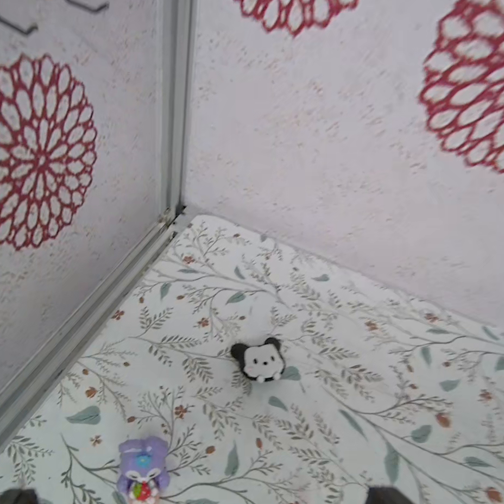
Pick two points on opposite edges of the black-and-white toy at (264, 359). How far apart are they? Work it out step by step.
Physical span ≈ 5.2 cm
Endpoints: (238, 365), (283, 356)
Span in pixels = √((283 − 238)² + (365 − 356)²) = 46 px
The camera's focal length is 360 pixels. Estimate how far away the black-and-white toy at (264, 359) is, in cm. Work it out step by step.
Distance from the camera = focal length × physical span / span in pixels = 360 × 5.2 / 46 = 40.7 cm
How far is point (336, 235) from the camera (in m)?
0.532
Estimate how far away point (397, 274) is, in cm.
52.7
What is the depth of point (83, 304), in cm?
46.8
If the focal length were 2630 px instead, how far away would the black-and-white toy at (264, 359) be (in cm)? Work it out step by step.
Distance from the camera = focal length × physical span / span in pixels = 2630 × 5.2 / 46 = 297.3 cm
